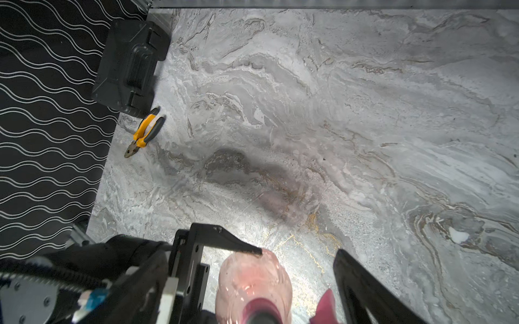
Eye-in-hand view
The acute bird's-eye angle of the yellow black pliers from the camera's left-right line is 46 degrees.
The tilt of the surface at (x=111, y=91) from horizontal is 2 degrees.
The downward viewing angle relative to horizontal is 70 degrees.
